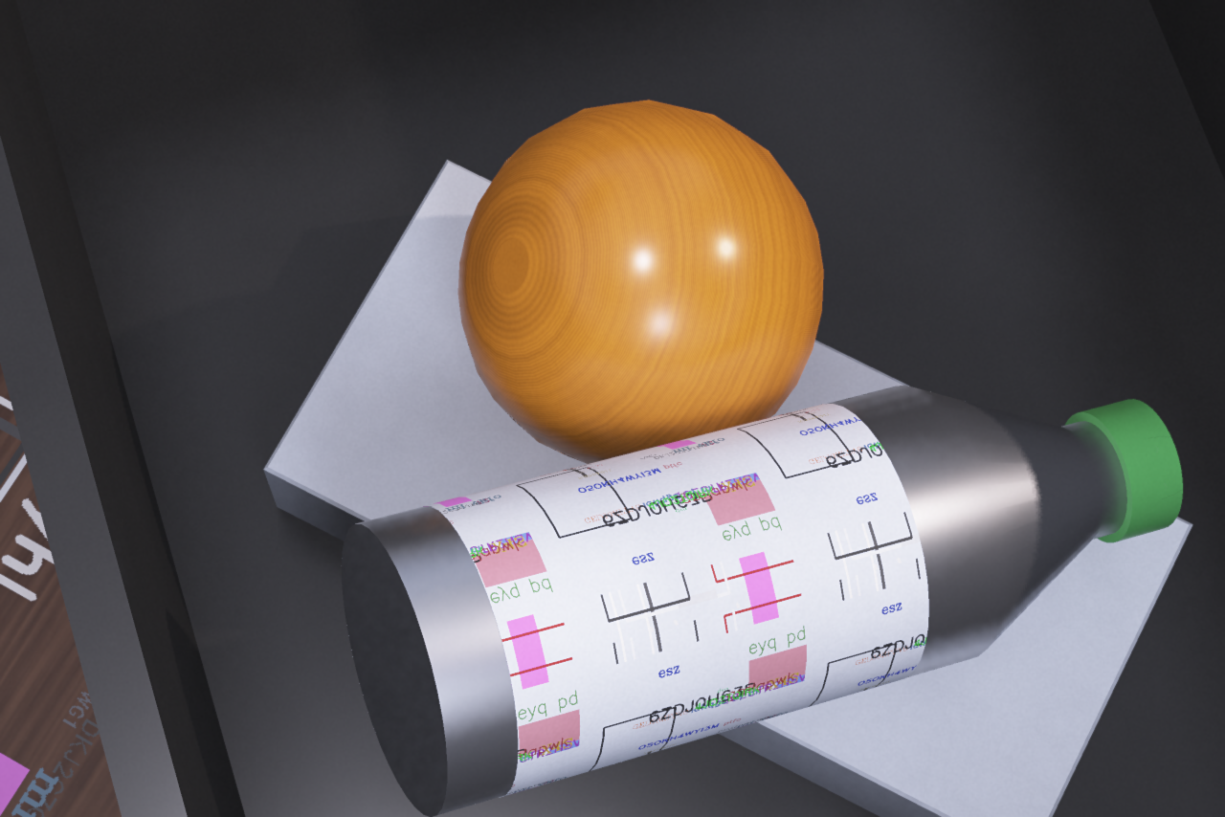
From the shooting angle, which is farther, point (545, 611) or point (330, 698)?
point (330, 698)

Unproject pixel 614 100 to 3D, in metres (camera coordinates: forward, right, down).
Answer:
(0.746, 0.001, -0.078)

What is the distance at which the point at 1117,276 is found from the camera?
0.731 m

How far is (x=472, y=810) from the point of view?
68.7 centimetres

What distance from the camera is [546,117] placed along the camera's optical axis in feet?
2.441

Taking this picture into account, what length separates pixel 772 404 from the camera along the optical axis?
0.638 metres

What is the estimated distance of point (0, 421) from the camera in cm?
72.0

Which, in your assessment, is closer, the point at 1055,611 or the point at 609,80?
the point at 1055,611

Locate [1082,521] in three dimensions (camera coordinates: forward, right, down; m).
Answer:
(0.634, 0.102, 0.025)

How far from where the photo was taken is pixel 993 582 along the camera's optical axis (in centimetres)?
61.2

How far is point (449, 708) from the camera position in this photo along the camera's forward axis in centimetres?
57.0

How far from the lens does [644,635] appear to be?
58.3 cm

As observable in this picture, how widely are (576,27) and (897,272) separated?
0.105 m

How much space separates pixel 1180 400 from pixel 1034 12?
11.0 centimetres

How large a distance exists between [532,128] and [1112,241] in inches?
5.85

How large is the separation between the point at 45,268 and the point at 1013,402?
0.842 feet
